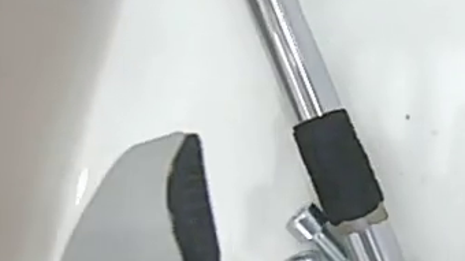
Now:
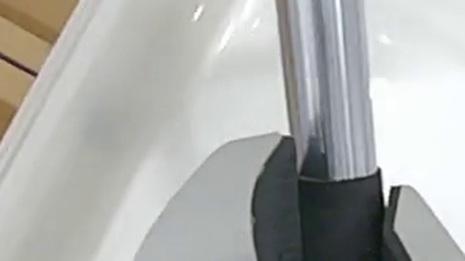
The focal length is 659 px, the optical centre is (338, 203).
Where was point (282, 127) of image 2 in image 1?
out of view
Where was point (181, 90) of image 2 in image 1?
out of view
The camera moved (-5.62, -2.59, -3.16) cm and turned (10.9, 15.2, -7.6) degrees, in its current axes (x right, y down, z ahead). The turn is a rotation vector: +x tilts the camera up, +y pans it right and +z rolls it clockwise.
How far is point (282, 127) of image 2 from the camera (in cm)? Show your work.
Match in image 1: out of view, so can't triangulate
Estimated depth ≈ 23.5 cm
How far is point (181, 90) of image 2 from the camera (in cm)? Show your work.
Match in image 1: out of view, so can't triangulate
Estimated depth ≈ 22.8 cm
